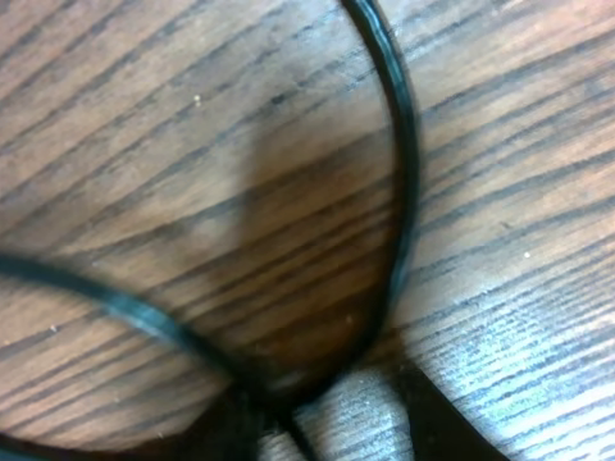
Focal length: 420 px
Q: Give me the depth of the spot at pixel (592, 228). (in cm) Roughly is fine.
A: I'd say 8 cm.
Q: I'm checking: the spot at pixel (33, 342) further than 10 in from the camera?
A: no
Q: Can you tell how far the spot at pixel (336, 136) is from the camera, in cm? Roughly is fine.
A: The depth is 8 cm.
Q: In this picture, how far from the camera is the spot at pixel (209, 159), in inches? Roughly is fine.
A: Approximately 3 in.
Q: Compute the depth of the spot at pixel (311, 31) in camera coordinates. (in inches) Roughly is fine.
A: Approximately 3 in.
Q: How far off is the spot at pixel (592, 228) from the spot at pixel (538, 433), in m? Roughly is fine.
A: Looks like 0.05 m.
